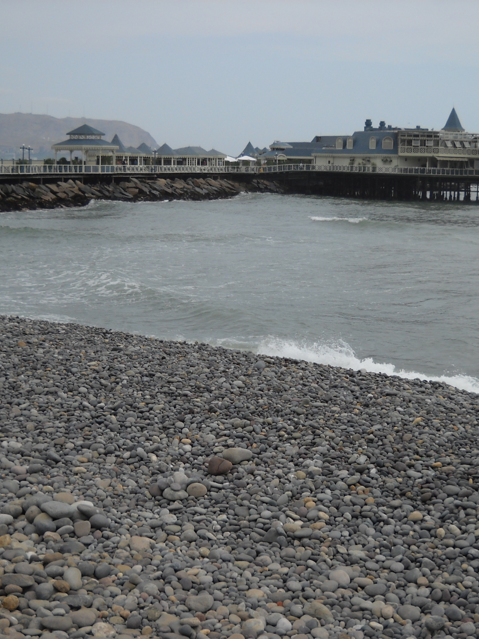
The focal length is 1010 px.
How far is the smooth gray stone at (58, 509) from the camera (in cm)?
526.0
